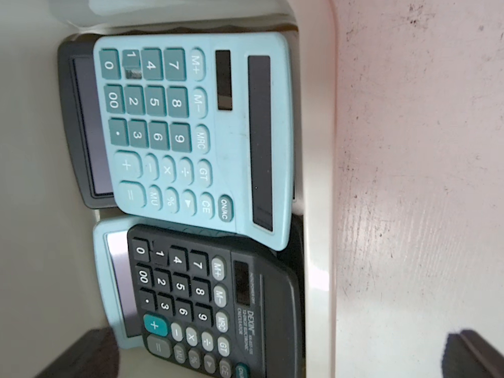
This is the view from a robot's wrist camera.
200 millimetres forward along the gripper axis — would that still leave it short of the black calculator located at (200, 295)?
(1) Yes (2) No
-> 2
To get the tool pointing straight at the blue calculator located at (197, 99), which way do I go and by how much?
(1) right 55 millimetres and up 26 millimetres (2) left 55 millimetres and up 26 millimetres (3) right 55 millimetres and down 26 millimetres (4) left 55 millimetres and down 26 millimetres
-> 2
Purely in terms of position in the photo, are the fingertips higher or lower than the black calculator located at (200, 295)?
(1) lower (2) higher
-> 1
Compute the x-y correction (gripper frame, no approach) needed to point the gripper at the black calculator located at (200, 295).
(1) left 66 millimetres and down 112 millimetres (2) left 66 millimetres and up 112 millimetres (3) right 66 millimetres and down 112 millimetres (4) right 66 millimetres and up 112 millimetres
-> 1
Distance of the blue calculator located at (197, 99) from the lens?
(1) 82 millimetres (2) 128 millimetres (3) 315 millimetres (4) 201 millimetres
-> 4
